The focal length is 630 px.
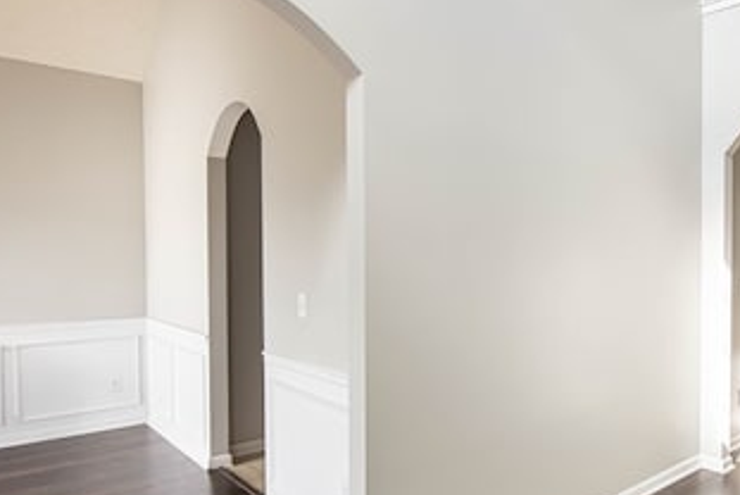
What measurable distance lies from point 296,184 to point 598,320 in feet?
5.53

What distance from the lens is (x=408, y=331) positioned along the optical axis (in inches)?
92.8

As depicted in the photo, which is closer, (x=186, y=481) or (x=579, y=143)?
(x=579, y=143)

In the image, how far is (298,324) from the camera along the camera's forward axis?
3337mm

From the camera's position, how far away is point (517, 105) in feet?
8.80

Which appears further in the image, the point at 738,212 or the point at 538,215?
the point at 738,212

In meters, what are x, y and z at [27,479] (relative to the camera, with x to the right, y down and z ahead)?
(-1.99, 1.42, 4.29)

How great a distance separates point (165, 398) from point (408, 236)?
3.34m

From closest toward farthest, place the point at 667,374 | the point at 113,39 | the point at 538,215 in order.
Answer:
the point at 538,215, the point at 667,374, the point at 113,39

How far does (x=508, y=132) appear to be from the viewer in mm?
2640

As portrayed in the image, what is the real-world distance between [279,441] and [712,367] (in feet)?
8.50

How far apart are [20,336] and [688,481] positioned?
15.3ft

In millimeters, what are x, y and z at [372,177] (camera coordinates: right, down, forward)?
(30, -244, 2278)

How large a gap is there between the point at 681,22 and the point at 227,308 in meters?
3.34

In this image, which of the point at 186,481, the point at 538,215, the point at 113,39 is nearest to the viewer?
the point at 538,215

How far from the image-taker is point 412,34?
2387 mm

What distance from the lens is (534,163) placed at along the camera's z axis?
2.74 meters

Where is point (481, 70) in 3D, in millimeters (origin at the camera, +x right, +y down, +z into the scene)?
(474, -722, 2566)

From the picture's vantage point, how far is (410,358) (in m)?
2.36

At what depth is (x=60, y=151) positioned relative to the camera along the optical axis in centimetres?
526

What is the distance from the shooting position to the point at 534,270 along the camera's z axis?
2.74m

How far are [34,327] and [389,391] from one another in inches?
147

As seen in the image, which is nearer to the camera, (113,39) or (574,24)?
(574,24)
